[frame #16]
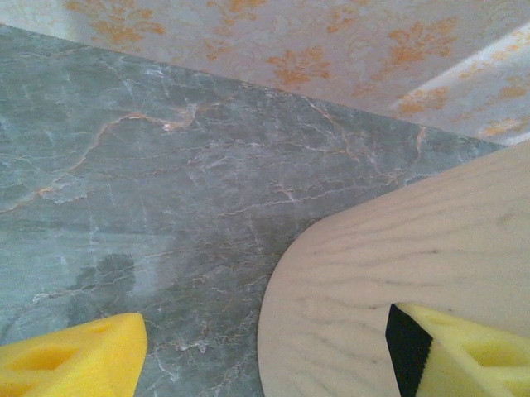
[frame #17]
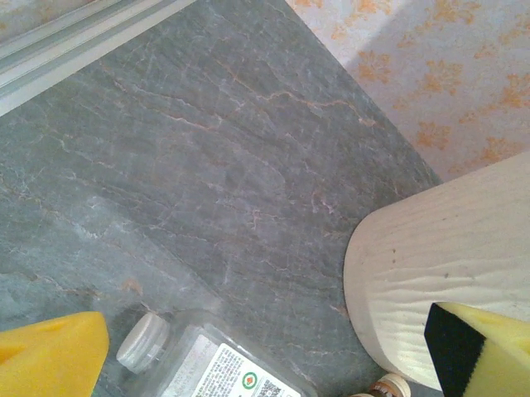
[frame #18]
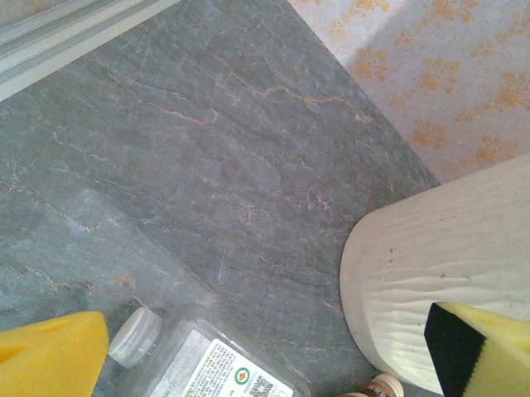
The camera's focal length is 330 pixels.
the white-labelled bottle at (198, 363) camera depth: 238 millimetres
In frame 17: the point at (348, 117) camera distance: 476 millimetres
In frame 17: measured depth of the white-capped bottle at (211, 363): 242 millimetres
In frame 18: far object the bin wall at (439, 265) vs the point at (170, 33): the point at (170, 33)
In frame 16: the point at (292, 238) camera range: 277 millimetres
